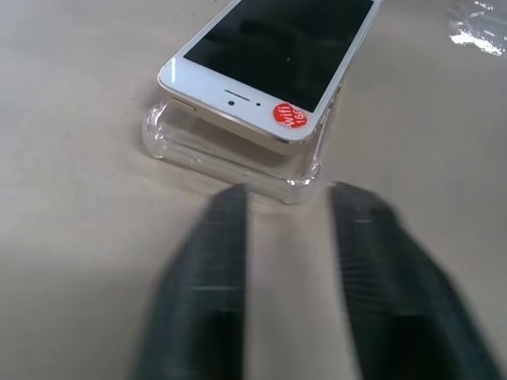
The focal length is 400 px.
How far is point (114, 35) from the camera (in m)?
0.150
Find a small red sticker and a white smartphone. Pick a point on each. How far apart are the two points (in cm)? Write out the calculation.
Small red sticker: at (287, 115), depth: about 11.8 cm
White smartphone: at (261, 72), depth: about 12.8 cm
Gap across the image: about 1.7 cm
Depth gap = 12.8 - 11.8 = 1.0 cm
Distance = sqrt(gap across the image^2 + depth gap^2) = sqrt(1.7^2 + 1.0^2) = 2.0 cm
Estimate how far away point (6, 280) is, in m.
0.091
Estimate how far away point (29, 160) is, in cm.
11.2
